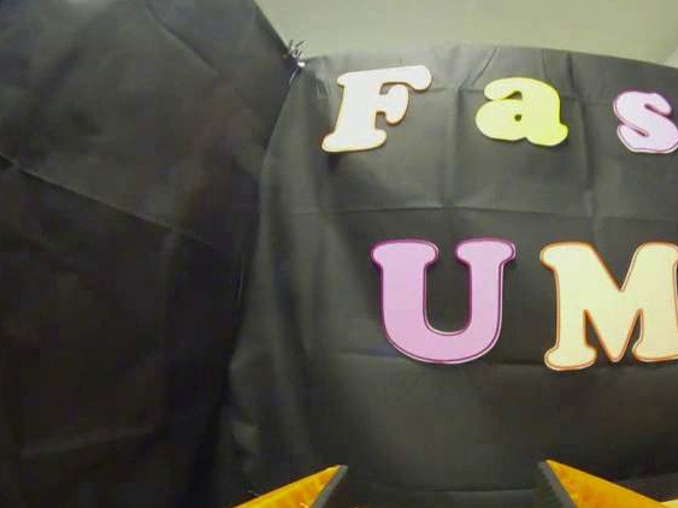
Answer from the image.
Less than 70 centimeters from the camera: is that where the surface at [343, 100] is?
no
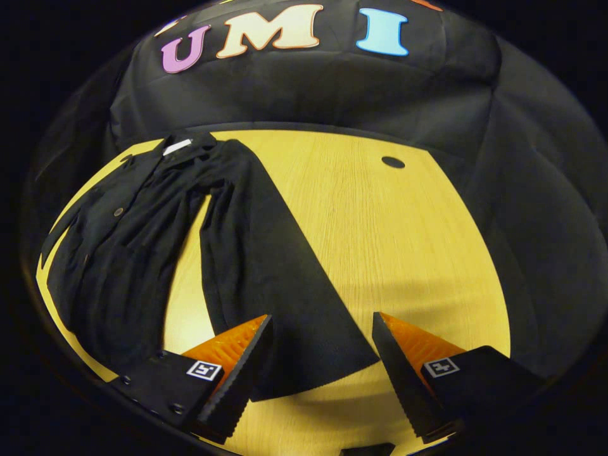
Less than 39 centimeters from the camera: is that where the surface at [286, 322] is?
yes
